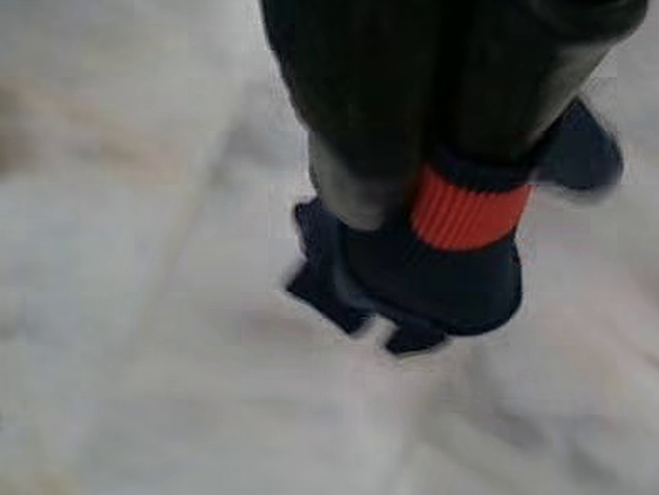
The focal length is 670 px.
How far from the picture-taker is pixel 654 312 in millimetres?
661

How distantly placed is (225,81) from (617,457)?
0.571 meters

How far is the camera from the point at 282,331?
70.1 cm

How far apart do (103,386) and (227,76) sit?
0.354 metres

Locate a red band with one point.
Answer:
[470, 210]

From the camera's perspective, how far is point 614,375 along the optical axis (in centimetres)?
68.0

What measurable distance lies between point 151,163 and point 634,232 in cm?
48.4

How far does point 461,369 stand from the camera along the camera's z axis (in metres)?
0.693

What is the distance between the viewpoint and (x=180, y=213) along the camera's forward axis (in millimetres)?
695

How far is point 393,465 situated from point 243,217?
1.026 ft

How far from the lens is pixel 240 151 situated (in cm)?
67.8

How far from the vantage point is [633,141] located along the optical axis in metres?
0.640

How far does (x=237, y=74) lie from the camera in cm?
66.3

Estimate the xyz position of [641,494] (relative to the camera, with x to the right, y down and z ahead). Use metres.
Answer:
(0.351, 0.279, 0.714)

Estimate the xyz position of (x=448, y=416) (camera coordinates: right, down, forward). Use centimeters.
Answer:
(12.7, 18.2, 70.7)
